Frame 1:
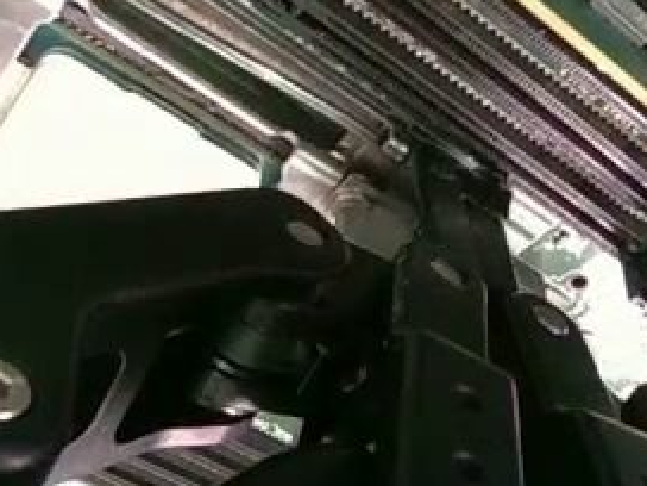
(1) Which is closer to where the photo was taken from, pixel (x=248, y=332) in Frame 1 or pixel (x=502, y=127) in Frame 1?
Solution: pixel (x=248, y=332) in Frame 1
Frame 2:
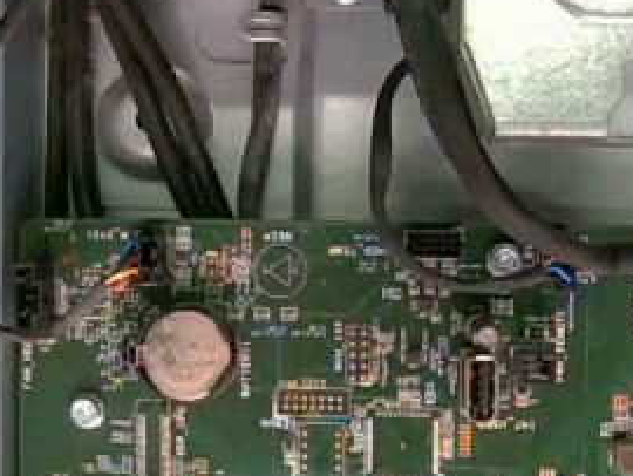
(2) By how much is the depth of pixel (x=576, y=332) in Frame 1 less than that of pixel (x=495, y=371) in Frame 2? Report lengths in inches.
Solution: 3 in
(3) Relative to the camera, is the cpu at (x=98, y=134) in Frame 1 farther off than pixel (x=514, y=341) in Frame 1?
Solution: yep
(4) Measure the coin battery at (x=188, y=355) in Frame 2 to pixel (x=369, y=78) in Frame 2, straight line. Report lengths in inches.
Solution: 3 in
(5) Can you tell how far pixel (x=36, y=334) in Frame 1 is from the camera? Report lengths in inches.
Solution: 3 in
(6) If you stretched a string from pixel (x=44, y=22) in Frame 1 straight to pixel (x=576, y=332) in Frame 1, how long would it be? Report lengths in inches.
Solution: 3 in
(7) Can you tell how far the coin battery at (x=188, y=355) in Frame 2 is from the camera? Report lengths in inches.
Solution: 8 in
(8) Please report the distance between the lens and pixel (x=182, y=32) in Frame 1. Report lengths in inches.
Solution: 5 in
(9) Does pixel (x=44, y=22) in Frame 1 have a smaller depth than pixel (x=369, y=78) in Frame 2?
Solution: yep
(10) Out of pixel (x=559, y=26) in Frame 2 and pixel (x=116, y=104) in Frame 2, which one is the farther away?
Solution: pixel (x=116, y=104) in Frame 2
